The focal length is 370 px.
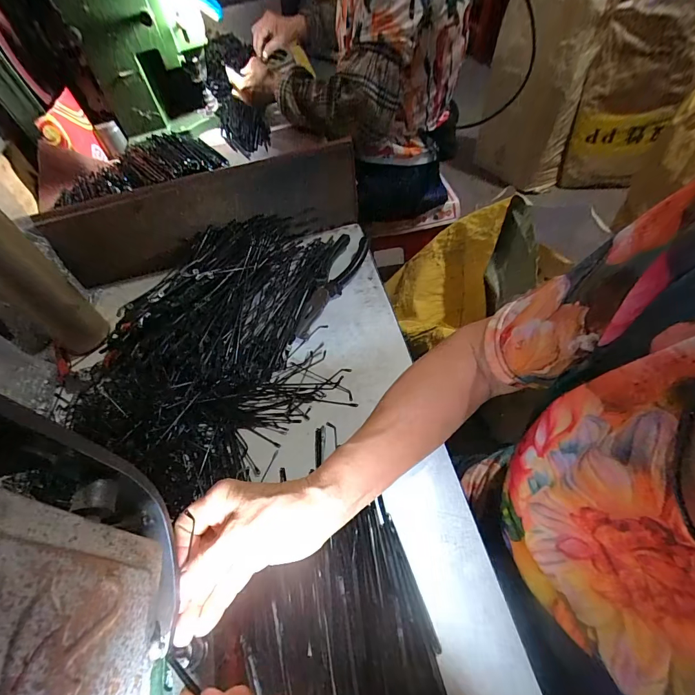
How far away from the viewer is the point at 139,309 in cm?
43.9

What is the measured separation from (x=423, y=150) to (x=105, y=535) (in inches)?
37.09

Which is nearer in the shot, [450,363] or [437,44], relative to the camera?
[450,363]

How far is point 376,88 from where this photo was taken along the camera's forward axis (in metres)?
0.682

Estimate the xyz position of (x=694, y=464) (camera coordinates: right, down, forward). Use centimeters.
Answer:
(16.0, 5.5, 17.7)

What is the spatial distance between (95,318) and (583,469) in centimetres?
55.8

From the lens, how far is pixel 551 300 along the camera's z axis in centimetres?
27.9

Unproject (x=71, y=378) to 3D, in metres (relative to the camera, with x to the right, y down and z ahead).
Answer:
(-0.349, 0.040, 0.444)

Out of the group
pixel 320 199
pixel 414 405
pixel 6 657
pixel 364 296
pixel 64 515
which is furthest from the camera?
pixel 320 199

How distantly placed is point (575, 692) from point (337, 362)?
42.5 cm

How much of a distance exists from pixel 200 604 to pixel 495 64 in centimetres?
185.6

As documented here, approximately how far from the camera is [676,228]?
8.53 inches

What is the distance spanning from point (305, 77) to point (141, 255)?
1.643 ft

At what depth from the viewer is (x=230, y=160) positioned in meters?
0.771

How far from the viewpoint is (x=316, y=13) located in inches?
37.77

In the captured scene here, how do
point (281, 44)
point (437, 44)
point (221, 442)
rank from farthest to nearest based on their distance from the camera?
point (281, 44)
point (437, 44)
point (221, 442)

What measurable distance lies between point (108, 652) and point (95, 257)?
0.555 m

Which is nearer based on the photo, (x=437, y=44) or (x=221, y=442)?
(x=221, y=442)

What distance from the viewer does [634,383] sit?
21.7 centimetres

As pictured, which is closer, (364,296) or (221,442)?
(221,442)

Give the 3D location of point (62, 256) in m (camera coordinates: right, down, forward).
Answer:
(-0.416, -0.130, 0.522)

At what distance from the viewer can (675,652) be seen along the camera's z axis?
18.5cm

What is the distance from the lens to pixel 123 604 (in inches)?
5.54
